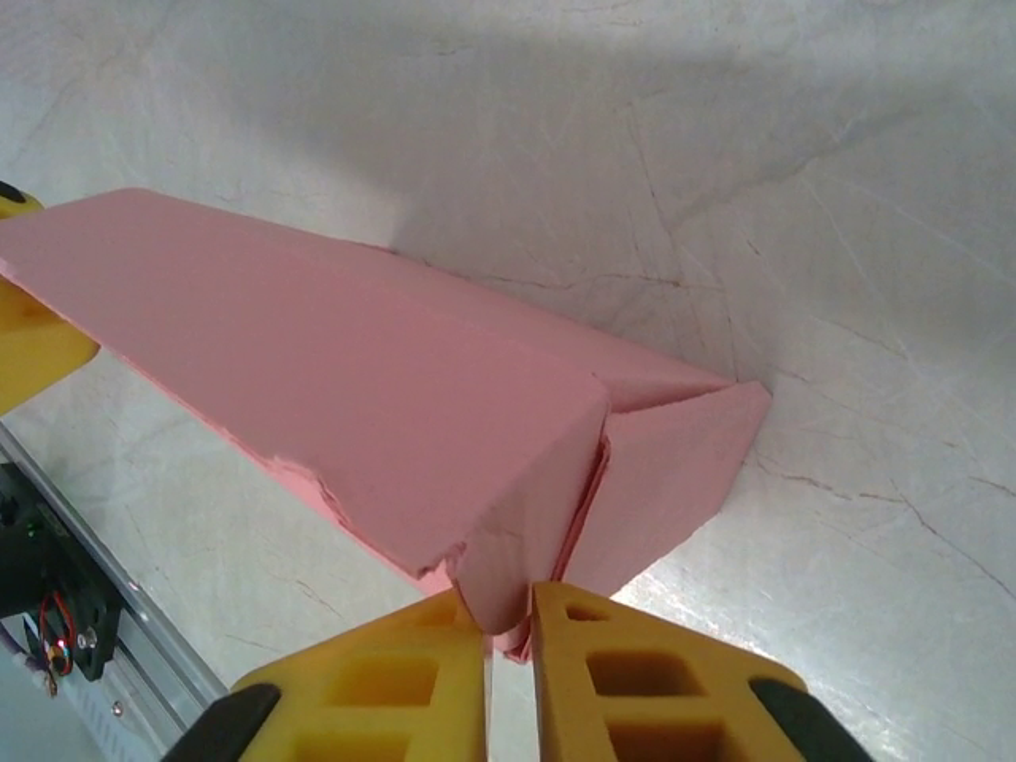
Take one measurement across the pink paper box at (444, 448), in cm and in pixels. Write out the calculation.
Real size ≈ 14.8 cm
Edge pixels: (53, 308), (688, 535)
Size in the image = √((688 - 53)² + (535 - 308)²) = 674 px
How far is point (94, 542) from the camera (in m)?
0.423
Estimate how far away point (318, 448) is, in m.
0.082
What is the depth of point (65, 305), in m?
0.117
